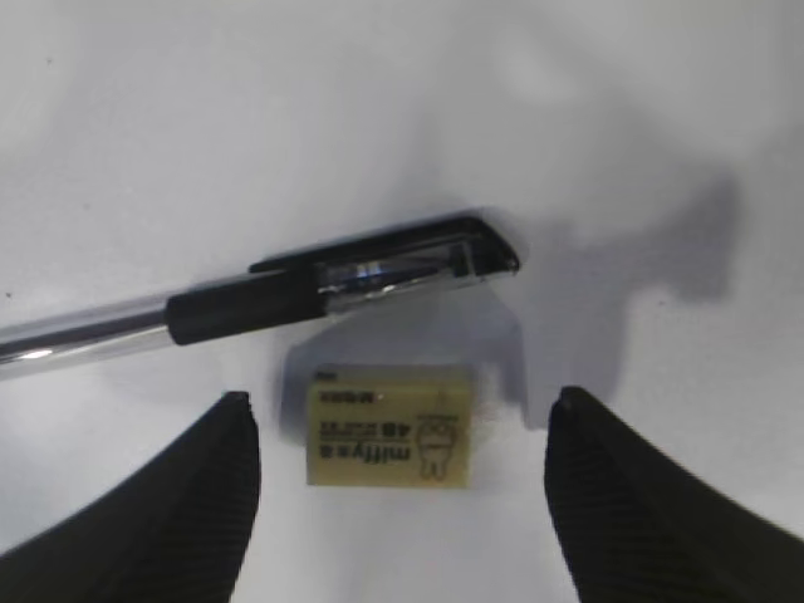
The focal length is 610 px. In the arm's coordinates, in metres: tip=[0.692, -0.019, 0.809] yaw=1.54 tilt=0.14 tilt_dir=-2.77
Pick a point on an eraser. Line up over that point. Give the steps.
Eraser: at (392, 426)
Spot straight below the gripper: (398, 407)
Gap right in the image ≈ -0.001 m
Gap up in the image ≈ -0.003 m
Image right, in the arm's axes = (cos(yaw), sin(yaw)) = (cos(1.54), sin(1.54)) = (0.031, 1.000)
Image up, in the arm's axes = (-sin(yaw), cos(yaw)) = (-1.000, 0.031)
Move = gap right · image right + gap up · image up = -0.001 · (0.031, 1.000) + (-0.003) · (-1.000, 0.031) = (0.003, -0.001) m
Goal = tip + move = (0.692, -0.019) + (0.003, -0.001) = (0.695, -0.020) m
Length of the move = √(0.003² + (-0.001)²) = 0.003 m
Lined up before the move (within 0.02 m)? 0.003 < 0.02, so yes
